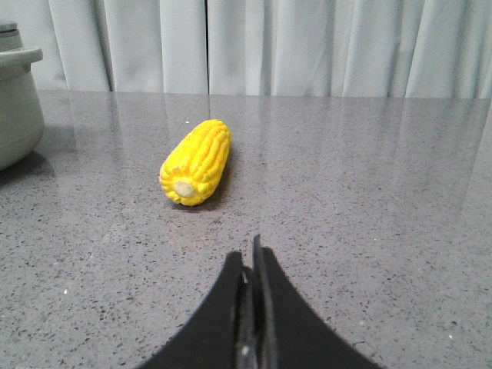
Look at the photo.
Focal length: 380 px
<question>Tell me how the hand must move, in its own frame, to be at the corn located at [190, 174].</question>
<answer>Move the gripper 0.049m to the left, 0.040m down and 0.199m forward.</answer>
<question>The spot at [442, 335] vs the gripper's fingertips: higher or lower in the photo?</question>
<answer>The spot at [442, 335] is lower in the photo.</answer>
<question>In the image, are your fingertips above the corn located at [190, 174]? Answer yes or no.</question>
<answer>No.</answer>
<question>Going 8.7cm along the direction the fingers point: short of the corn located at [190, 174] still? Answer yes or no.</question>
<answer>Yes</answer>
